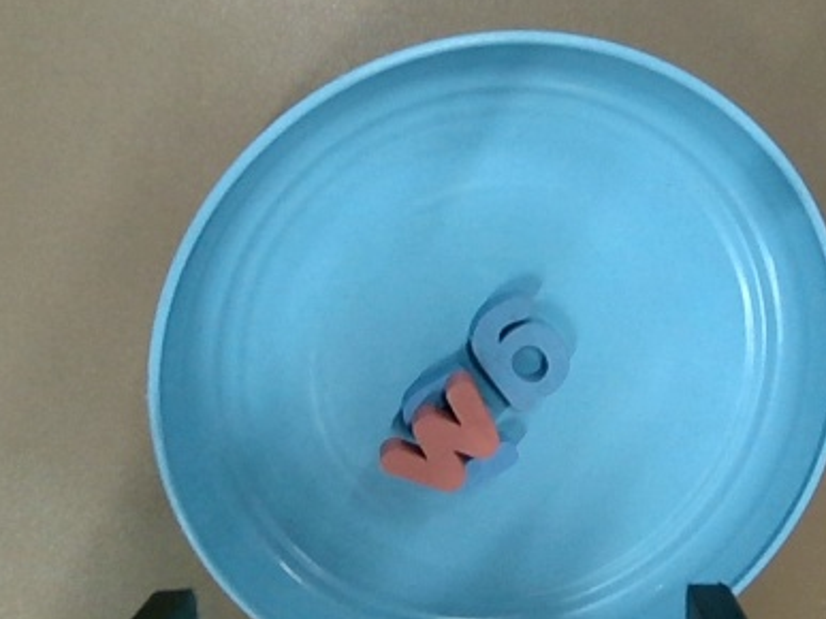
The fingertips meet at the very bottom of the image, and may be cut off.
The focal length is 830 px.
Q: how far are the fingertips from the blue plate @ (468, 165)? 118mm
